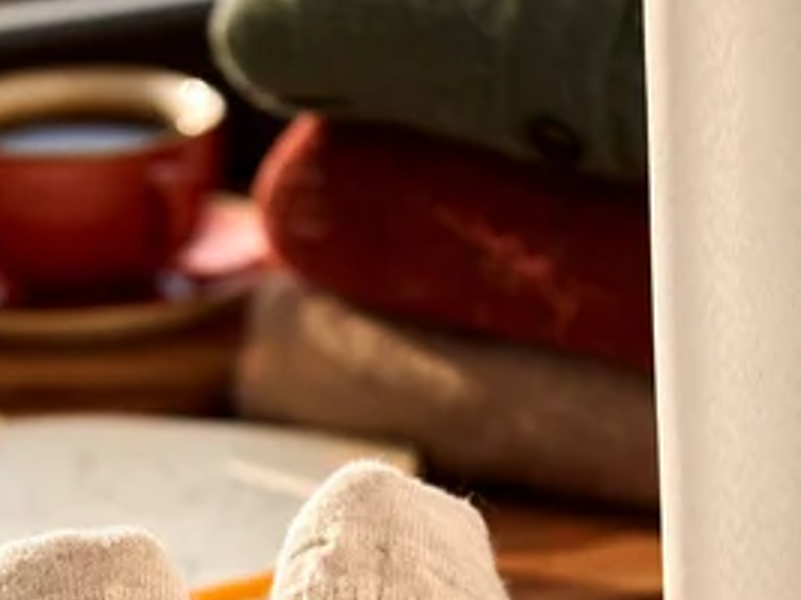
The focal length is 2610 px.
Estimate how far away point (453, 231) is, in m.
1.097
